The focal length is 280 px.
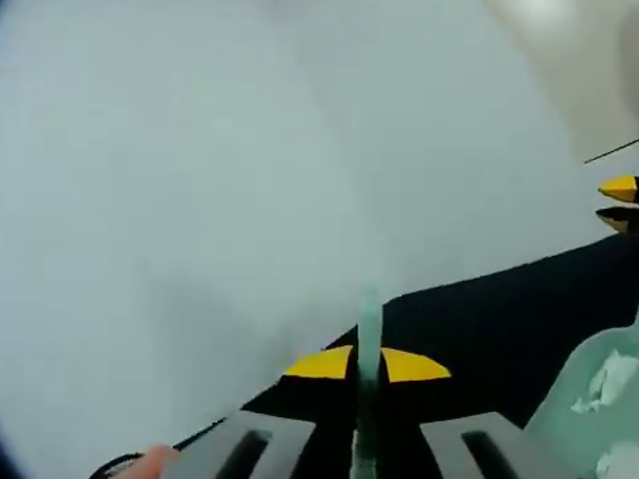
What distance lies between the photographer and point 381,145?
615 millimetres

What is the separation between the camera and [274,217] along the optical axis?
0.55 meters

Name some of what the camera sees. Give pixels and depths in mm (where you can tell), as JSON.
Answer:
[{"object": "beige panel", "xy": [583, 16]}, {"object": "thin pale-green broom handle", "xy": [369, 324]}, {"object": "black tabletop", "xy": [491, 324], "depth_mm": 317}, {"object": "green dustpan", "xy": [629, 403]}]

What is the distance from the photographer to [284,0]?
0.69 metres

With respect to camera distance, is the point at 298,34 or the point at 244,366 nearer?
the point at 244,366

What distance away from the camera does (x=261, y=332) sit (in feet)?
1.56

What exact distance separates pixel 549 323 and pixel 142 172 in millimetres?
639

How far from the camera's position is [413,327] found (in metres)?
0.45

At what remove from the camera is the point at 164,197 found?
422 mm

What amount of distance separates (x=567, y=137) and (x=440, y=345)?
1.412ft

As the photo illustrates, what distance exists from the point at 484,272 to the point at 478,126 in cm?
30.8

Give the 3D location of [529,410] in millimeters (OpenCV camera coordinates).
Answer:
(162, 148, 146)

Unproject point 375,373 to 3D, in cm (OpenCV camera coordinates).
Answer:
(1.9, 5.0, 9.3)

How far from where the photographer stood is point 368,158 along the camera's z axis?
0.65 metres

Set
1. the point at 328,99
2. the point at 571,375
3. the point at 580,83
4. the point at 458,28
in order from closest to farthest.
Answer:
the point at 571,375 → the point at 580,83 → the point at 458,28 → the point at 328,99

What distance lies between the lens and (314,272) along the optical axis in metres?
0.58

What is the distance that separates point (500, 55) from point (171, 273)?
2.326 feet

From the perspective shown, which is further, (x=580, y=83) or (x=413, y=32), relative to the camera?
(x=413, y=32)
